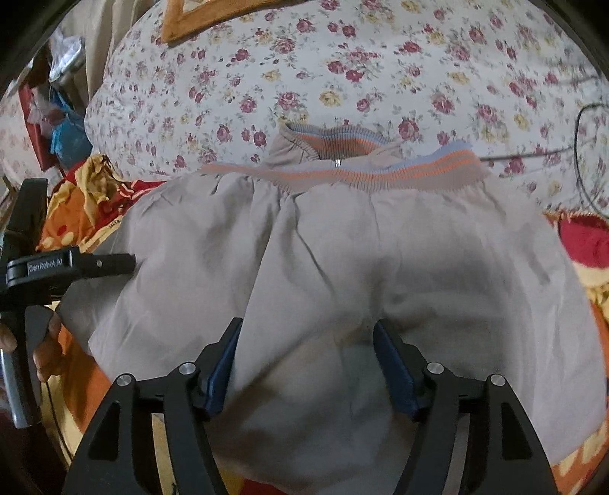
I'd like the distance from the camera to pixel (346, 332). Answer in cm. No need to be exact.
10
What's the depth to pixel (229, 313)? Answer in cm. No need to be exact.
12
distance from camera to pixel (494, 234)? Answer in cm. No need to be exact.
11
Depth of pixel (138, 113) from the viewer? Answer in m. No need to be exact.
0.35
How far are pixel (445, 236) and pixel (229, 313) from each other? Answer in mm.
132
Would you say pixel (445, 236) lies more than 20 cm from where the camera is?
no
